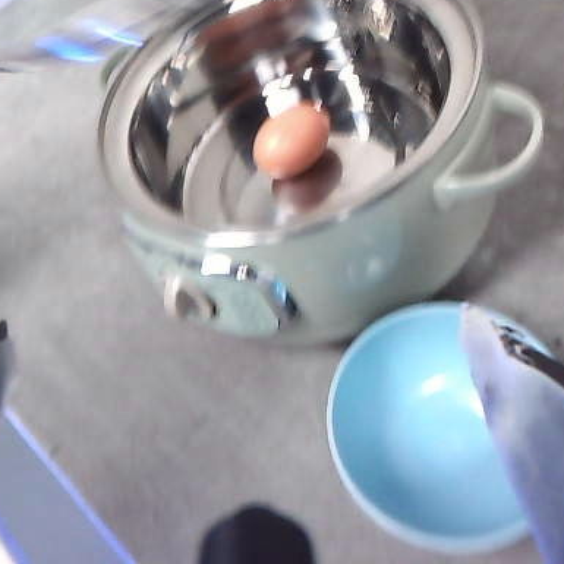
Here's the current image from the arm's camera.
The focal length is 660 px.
**How far must the arm move sideways so the gripper is aligned with the egg near (289, 138)?
a) 2.9 centimetres to the left
b) 2.9 centimetres to the right**
b)

**If I wanted my jaws lined up with the open steamer near (352, 258), how far would I slide sideways?
a) 5.7 centimetres to the right
b) 5.7 centimetres to the left**
a)

